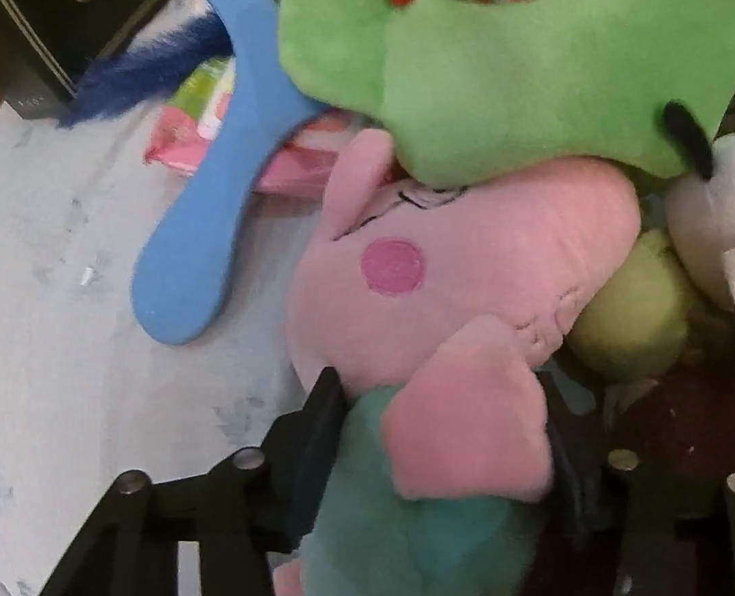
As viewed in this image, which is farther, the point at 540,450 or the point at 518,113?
the point at 518,113

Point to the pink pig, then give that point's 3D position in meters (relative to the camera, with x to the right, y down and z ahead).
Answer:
(454, 288), at (0.022, -0.002, 0.106)

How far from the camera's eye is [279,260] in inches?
8.16

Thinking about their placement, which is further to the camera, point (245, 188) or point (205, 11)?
point (205, 11)

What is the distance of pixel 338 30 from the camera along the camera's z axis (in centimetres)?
14.1

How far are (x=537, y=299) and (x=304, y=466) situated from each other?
0.229 ft

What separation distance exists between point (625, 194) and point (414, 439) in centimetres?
9.7

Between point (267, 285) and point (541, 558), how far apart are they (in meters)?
0.17

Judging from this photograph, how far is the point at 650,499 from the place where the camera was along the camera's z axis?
57mm

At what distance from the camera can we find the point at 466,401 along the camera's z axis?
0.09 meters

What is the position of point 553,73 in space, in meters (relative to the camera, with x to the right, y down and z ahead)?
(0.051, -0.065, 0.099)

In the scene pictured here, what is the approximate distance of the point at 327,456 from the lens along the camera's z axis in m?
0.09

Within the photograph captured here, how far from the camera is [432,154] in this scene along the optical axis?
0.406 ft

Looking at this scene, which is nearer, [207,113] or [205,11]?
[207,113]

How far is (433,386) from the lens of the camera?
88mm

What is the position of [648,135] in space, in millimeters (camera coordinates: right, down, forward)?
(80, -47, 94)

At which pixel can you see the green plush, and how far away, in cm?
(522, 37), 10.2 cm

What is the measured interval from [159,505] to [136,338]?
16.2 cm

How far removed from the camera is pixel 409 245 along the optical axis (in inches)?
4.51
